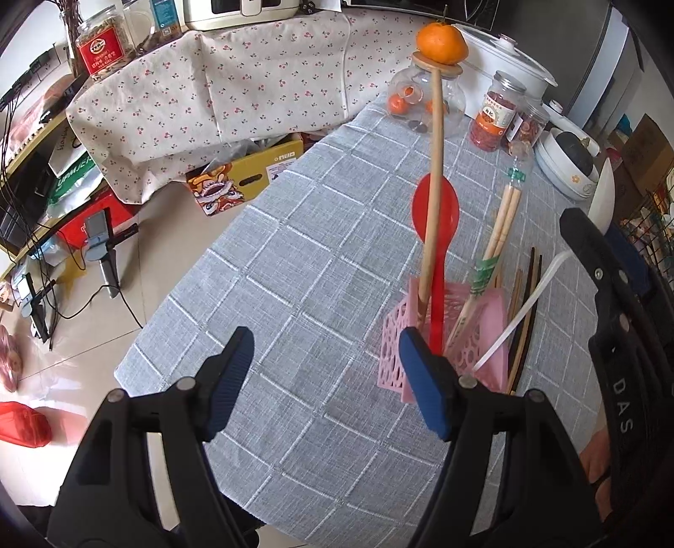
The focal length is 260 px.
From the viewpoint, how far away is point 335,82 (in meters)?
0.477

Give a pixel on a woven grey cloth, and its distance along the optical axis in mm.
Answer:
(295,261), 268 mm

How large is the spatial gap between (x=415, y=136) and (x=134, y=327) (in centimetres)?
70.6

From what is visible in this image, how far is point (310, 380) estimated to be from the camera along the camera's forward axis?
0.219 metres

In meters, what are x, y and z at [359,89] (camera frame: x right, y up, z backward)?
(0.080, 0.411, -0.499)

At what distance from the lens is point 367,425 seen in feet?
0.662

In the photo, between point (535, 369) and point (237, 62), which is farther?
point (237, 62)

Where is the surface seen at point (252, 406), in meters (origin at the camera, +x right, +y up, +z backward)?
(-0.067, -0.129, -0.206)

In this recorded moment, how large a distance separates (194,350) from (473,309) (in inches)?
9.76

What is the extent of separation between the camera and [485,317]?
16.4cm

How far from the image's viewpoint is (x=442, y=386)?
0.237ft

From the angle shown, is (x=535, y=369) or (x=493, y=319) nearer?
(x=493, y=319)

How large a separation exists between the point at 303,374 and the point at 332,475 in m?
0.105

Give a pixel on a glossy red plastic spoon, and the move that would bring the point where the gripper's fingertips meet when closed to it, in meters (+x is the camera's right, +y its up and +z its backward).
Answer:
(436, 210), offset (0.055, 0.061, 0.014)

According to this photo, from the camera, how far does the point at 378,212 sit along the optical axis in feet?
0.967

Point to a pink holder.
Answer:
[394,337]

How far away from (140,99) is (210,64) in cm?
14.9

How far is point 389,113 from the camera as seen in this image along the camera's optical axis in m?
0.385

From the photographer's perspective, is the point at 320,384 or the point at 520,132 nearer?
the point at 320,384

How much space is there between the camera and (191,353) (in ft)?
0.736
